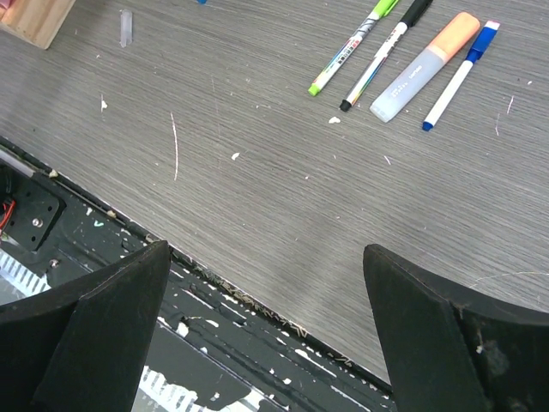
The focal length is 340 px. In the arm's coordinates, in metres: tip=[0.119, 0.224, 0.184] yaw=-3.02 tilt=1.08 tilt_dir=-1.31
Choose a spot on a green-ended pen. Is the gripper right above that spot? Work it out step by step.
Green-ended pen: pixel (328, 70)
Where the gripper would land: (316, 263)
Gap right in the picture ≈ 0.019 m
Gap up in the picture ≈ 0.187 m
Picture right, in the arm's axes = (cos(yaw), sin(yaw)) = (cos(-3.02), sin(-3.02)) = (-0.993, -0.121)
Picture up, in the arm's axes = (-sin(yaw), cos(yaw)) = (0.121, -0.993)
Move = gap right × picture right + gap up × picture up = 0.019 × (-0.993, -0.121) + 0.187 × (0.121, -0.993) = (0.004, -0.188) m
Goal = tip + move = (0.119, 0.224) + (0.004, -0.188) = (0.123, 0.036) m
Distance to move = √(0.004² + (-0.188)²) = 0.188 m
Lined up (within 0.02 m)? 0.188 ≥ 0.02, so no
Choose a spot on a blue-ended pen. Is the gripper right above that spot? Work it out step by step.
Blue-ended pen: pixel (489, 32)
Where the gripper would land: (316, 263)
Gap right in the picture ≈ 0.160 m
Gap up in the picture ≈ 0.198 m
Picture right, in the arm's axes = (cos(yaw), sin(yaw)) = (cos(-3.02), sin(-3.02)) = (-0.993, -0.121)
Picture up, in the arm's axes = (-sin(yaw), cos(yaw)) = (0.121, -0.993)
Move = gap right × picture right + gap up × picture up = 0.160 × (-0.993, -0.121) + 0.198 × (0.121, -0.993) = (-0.135, -0.216) m
Goal = tip + move = (0.119, 0.224) + (-0.135, -0.216) = (-0.016, 0.008) m
Distance to move = √((-0.135)² + (-0.216)²) = 0.255 m
Lined up (within 0.02 m)? 0.255 ≥ 0.02, so no
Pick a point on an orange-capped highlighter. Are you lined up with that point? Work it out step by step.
Orange-capped highlighter: pixel (464, 26)
Where the gripper would land: (316, 263)
Gap right in the picture ≈ 0.140 m
Gap up in the picture ≈ 0.205 m
Picture right, in the arm's axes = (cos(yaw), sin(yaw)) = (cos(-3.02), sin(-3.02)) = (-0.993, -0.121)
Picture up, in the arm's axes = (-sin(yaw), cos(yaw)) = (0.121, -0.993)
Move = gap right × picture right + gap up × picture up = 0.140 × (-0.993, -0.121) + 0.205 × (0.121, -0.993) = (-0.114, -0.221) m
Goal = tip + move = (0.119, 0.224) + (-0.114, -0.221) = (0.005, 0.003) m
Distance to move = √((-0.114)² + (-0.221)²) = 0.249 m
Lined up (within 0.02 m)? 0.249 ≥ 0.02, so no
